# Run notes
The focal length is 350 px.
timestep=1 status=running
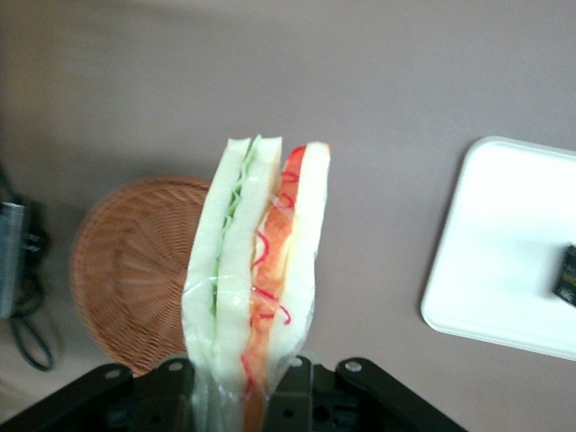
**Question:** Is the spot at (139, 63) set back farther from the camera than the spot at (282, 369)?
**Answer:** Yes

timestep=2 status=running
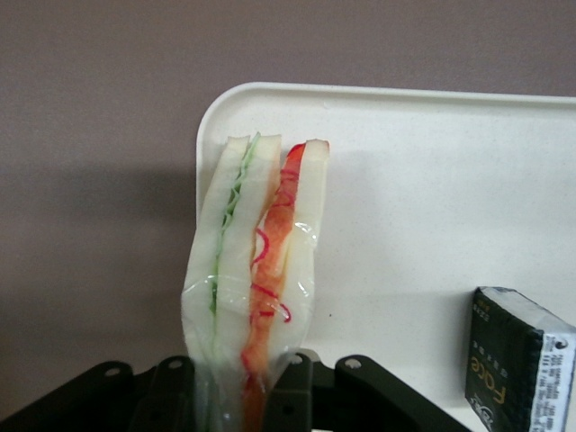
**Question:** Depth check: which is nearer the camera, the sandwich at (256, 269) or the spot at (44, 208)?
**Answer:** The sandwich at (256, 269)

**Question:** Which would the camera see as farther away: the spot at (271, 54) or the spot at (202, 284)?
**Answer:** The spot at (271, 54)

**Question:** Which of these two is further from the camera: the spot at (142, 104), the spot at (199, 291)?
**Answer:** The spot at (142, 104)

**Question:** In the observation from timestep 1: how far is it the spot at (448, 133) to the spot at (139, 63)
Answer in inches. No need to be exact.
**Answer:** Around 16 in

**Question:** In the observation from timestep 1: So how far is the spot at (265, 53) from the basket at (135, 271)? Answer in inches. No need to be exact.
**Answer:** Around 14 in

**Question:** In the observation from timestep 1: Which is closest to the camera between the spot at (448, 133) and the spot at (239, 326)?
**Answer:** The spot at (239, 326)

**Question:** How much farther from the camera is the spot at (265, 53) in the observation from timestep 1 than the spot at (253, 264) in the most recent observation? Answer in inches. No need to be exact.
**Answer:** 13 in

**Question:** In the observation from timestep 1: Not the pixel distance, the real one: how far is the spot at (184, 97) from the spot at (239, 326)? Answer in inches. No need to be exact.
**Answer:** Around 16 in

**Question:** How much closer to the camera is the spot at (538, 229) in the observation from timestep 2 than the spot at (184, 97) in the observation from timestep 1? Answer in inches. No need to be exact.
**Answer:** 10 in

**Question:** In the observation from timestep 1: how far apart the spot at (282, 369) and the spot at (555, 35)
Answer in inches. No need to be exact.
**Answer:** Around 20 in

